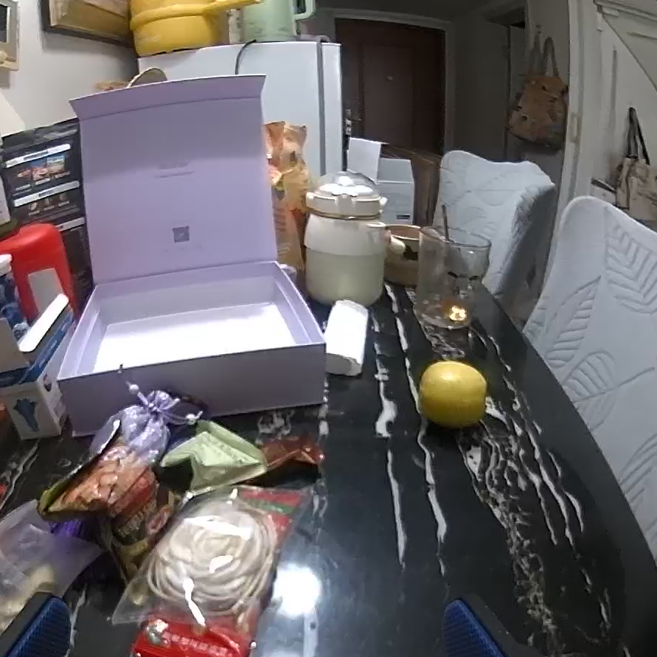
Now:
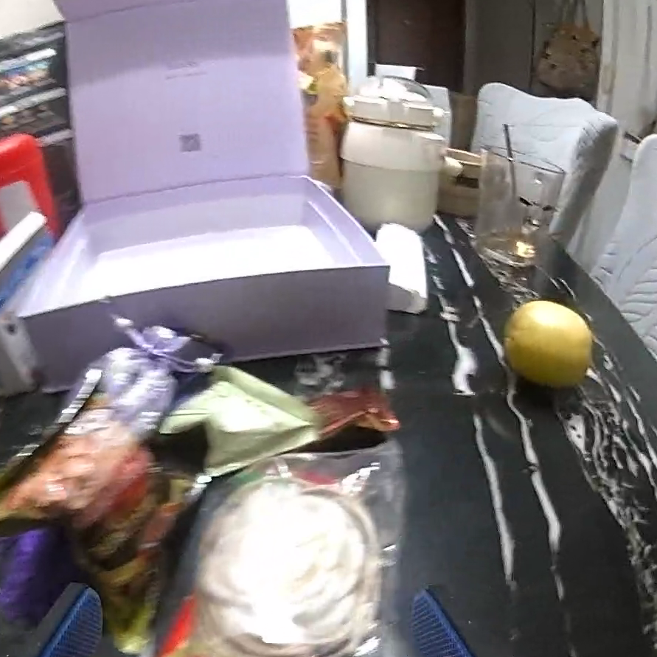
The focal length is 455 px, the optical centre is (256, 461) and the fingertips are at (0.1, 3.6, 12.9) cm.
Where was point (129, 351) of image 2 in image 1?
[138, 408]
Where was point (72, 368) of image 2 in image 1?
[95, 419]
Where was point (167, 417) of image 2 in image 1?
[164, 455]
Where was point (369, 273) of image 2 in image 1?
[311, 350]
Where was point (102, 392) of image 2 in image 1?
[120, 435]
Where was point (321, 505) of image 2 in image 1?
[241, 517]
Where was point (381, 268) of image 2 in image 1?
[319, 345]
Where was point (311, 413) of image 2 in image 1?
[262, 454]
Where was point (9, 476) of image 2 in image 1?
[65, 484]
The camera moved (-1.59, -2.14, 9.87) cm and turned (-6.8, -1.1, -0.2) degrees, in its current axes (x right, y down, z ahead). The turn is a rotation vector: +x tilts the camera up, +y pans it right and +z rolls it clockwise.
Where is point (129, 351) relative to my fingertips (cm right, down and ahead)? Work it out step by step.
Same point in image 1: (138, 408)
Lens distortion: too large to triangulate
Depth by eye ≈ 22.7 cm
Right of the camera ≈ -6.7 cm
Down from the camera ≈ -5.8 cm
Offset = (right, down, depth) - fingertips = (-6.7, -5.8, 22.7) - (0.1, 3.6, 12.9) = (-6.8, -9.4, 9.8) cm
Between the fingers? no
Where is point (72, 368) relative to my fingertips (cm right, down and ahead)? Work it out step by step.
Same point in image 1: (95, 419)
Lens distortion: large, but it has little effect on this depth
Without the rotation = (95, 419) rotated by (6.8, 1.1, 0.2) degrees = (102, 364)
Shift in x = 102 - 72 = 30 px
Pixels from centre = 102 - 256 = -154 px
Depth = (focal length * move right - pixels from centre * move ahead) / shift = (455 * (-1.59) - (-154) * 9.87) / 30 = (-723.45 - (-1519.98)) / 30 = 796.53 / 30 = 26.6 cm
Right of the camera ≈ -11.6 cm
Down from the camera ≈ -5.9 cm
Offset = (right, down, depth) - fingertips = (-11.6, -5.9, 26.6) - (0.1, 3.6, 12.9) = (-11.7, -9.5, 13.7) cm
Between the fingers? no
